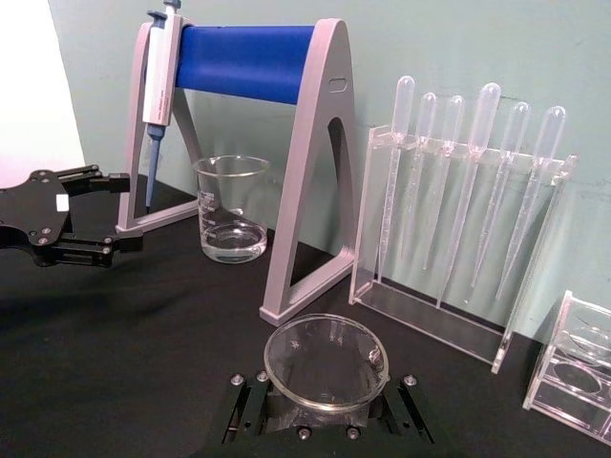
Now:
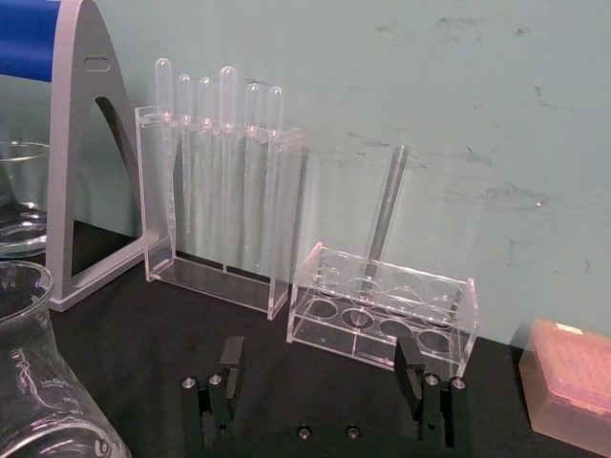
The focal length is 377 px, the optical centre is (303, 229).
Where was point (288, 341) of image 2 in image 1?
[526, 407]
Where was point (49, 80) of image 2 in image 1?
[292, 102]
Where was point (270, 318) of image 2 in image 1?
[494, 371]
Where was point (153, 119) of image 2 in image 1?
[386, 140]
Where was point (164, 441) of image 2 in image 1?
out of view
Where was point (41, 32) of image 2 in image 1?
[291, 57]
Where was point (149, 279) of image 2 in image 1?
[352, 301]
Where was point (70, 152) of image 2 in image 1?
[305, 173]
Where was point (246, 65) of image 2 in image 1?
[494, 79]
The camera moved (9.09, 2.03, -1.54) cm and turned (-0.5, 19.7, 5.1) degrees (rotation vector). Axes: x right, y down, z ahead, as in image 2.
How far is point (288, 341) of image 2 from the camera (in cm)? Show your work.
Match in image 1: (526, 407)
Lens distortion: small
With the camera's turn undone = (526, 407) rotated by (0.5, -19.7, -5.1) degrees = (387, 368)
Shift in x = 387 - 288 = 99 px
Pixels from centre = 387 - 303 = 84 px
Depth = (focal length * move right - pixels from centre * move ahead) / shift = (377 * 9.09 - 84 * (-1.54)) / 99 = (3426.93 - (-129.36)) / 99 = 3556.29 / 99 = 35.9 cm
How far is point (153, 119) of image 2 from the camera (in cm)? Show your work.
Match in image 1: (386, 140)
Lens distortion: small
With the camera's turn undone = (386, 140) rotated by (0.5, -19.7, -5.1) degrees = (247, 136)
Shift in x = 247 - 153 = 94 px
Pixels from centre = 247 - 303 = -56 px
Depth = (focal length * move right - pixels from centre * move ahead) / shift = (377 * 9.09 - (-56) * (-1.54)) / 94 = (3426.93 - 86.24) / 94 = 3340.69 / 94 = 35.5 cm
